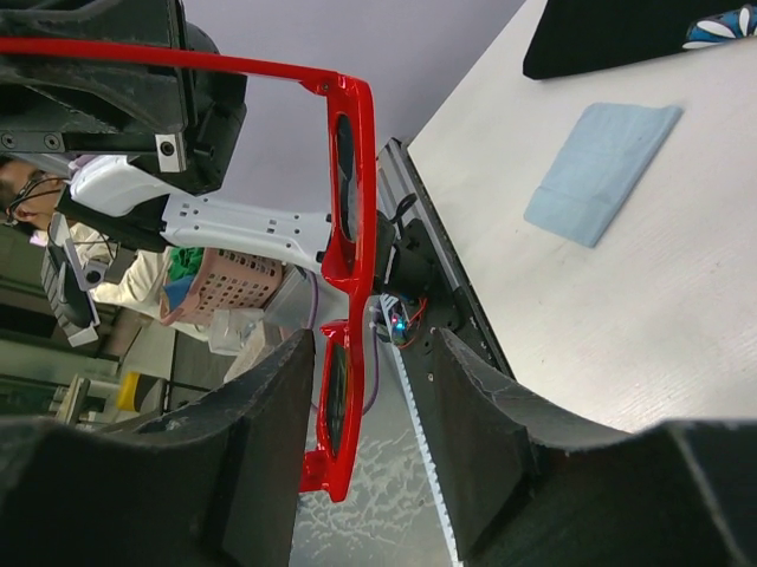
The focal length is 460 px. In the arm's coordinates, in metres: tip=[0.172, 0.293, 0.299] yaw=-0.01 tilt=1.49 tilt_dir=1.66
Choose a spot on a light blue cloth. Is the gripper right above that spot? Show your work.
Light blue cloth: pixel (613, 142)
Where the gripper would land: (372, 336)
Error right in the image ~ 0.019 m
Error up in the image ~ 0.282 m
Image right, in the arm's axes = (cos(yaw), sin(yaw)) = (cos(-0.01), sin(-0.01)) = (1.000, -0.010)
Image up, in the arm's axes = (-sin(yaw), cos(yaw)) = (0.010, 1.000)
Move = error right * image right + error up * image up = 0.019 * (1.000, -0.010) + 0.282 * (0.010, 1.000) = (0.022, 0.282) m
Goal = tip + move = (0.172, 0.293) + (0.022, 0.282) = (0.194, 0.575) m
Length of the move = sqrt(0.022**2 + 0.282**2) = 0.283 m
Lined up (within 0.02 m)? 0.283 >= 0.02, so no
